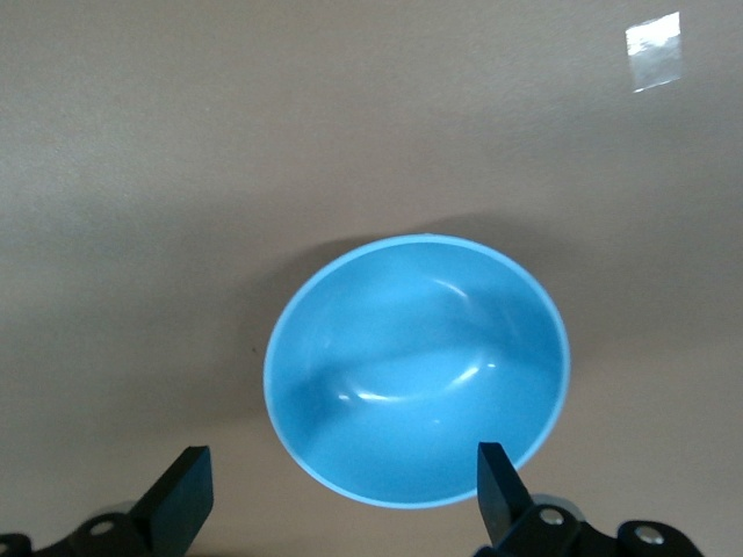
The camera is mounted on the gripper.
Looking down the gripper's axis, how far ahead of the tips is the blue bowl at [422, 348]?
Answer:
Something like 8.3 centimeters.
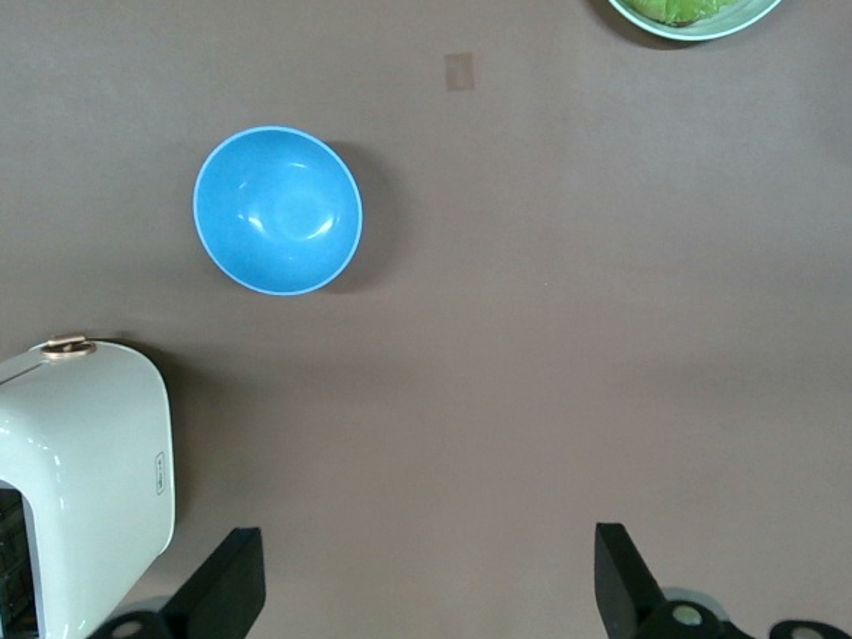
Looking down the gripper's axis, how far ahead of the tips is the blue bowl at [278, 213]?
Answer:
Something like 34.4 centimeters.
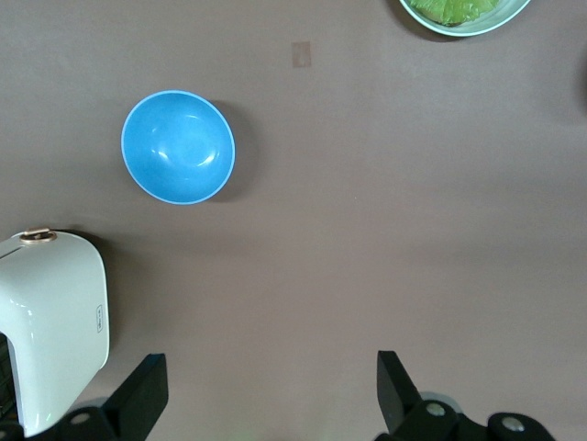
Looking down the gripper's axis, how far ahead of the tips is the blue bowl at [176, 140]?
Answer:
Something like 31.6 centimeters.
